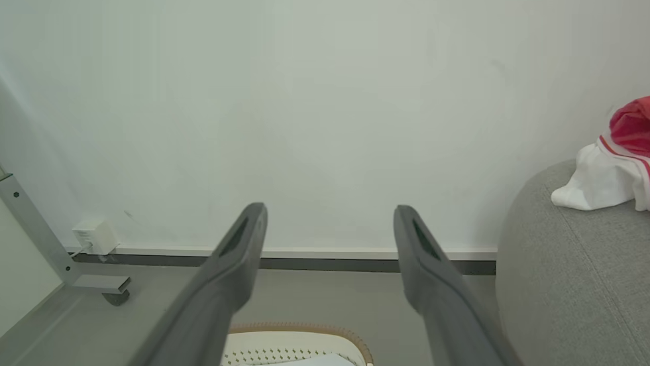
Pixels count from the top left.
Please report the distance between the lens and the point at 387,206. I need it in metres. 0.675
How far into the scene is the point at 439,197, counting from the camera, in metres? 0.635
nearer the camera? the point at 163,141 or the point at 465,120 point at 465,120
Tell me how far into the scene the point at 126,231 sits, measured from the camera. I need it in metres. 0.925
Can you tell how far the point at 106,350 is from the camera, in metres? 0.719
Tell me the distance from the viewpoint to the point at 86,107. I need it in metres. 0.738
